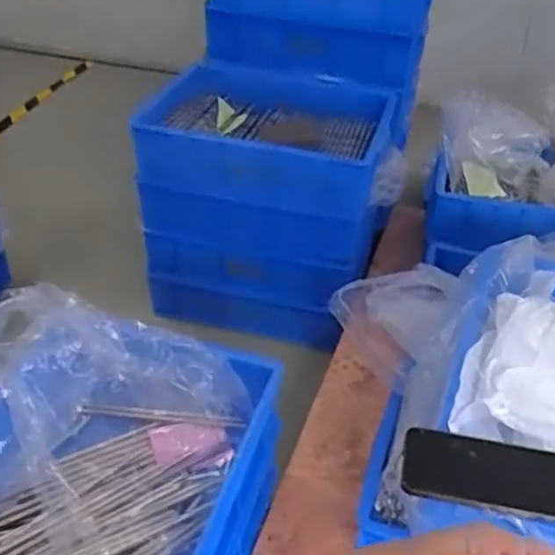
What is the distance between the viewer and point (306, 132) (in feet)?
3.787

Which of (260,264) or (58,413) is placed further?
(260,264)

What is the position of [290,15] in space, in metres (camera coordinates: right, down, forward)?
(0.024, -0.475, 1.214)

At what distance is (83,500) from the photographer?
733mm

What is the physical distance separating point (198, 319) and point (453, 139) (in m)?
0.595

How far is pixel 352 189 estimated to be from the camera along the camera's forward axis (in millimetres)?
1047

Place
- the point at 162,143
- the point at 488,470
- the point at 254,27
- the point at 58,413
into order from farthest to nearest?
the point at 254,27, the point at 162,143, the point at 58,413, the point at 488,470

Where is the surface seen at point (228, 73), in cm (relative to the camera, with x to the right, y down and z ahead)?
(-9.5, -39.6, 129.9)

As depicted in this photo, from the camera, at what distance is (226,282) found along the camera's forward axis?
124.8 centimetres

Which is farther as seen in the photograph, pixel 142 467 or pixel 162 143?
pixel 162 143

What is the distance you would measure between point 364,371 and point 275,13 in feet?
2.185

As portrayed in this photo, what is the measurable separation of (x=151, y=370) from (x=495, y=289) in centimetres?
42.3

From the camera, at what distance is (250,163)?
42.68 inches

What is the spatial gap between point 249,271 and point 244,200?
0.152 metres

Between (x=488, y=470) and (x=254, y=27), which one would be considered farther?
(x=254, y=27)

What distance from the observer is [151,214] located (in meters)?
1.209

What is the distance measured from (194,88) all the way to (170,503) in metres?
0.826

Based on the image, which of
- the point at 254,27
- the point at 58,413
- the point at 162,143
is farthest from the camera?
the point at 254,27

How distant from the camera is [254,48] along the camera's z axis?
1.318 meters

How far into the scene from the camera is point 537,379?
0.704m

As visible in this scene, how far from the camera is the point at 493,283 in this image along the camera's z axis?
2.548 feet

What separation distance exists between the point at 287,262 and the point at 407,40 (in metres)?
0.450

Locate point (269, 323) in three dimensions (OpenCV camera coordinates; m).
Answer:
(-0.016, 0.090, 1.285)
